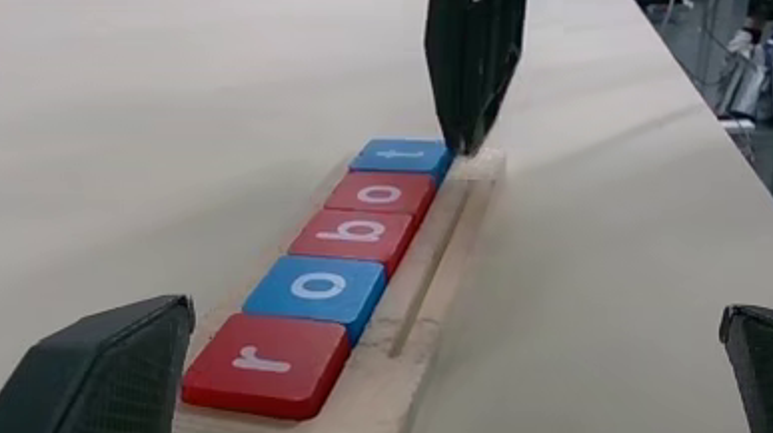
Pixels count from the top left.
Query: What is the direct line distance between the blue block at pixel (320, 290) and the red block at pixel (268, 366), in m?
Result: It's about 0.036m.
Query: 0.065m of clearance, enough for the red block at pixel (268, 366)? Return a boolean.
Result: true
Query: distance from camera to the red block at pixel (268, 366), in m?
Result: It's about 0.189m away.
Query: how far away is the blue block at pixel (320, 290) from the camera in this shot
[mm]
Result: Depth: 219mm.
